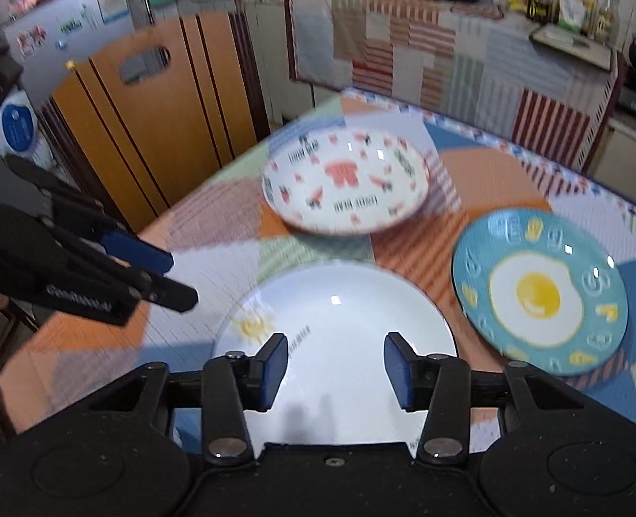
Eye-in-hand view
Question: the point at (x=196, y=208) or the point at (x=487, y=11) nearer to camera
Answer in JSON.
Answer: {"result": "point at (x=196, y=208)"}

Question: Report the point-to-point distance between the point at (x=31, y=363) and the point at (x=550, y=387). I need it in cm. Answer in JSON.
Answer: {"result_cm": 47.7}

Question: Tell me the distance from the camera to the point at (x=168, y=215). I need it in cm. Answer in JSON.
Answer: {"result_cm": 45.5}

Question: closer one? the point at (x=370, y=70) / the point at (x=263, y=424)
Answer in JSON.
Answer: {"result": "point at (x=263, y=424)"}

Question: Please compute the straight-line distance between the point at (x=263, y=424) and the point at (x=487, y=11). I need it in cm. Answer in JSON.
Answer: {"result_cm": 144.2}

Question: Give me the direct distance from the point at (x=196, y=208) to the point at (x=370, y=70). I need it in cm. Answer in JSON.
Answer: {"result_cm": 117.6}

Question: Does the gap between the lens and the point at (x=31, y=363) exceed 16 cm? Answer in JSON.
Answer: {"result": true}

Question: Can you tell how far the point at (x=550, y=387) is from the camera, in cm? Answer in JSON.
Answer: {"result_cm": 7.4}

